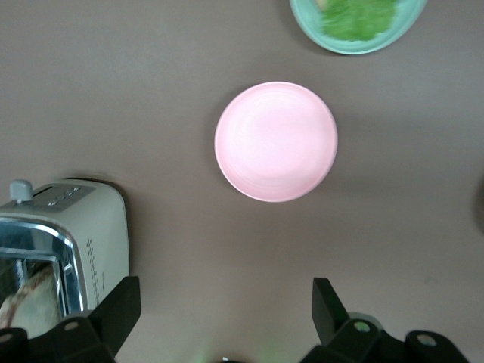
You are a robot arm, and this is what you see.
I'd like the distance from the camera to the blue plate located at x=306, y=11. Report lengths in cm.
The depth is 43.4 cm.
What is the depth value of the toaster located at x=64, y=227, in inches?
I'd say 14.8 in.
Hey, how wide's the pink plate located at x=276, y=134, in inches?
The pink plate located at x=276, y=134: about 8.1 in.
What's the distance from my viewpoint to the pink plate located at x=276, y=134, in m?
The depth is 0.498 m.
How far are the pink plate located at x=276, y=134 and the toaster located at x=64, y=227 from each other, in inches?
roughly 13.4 in
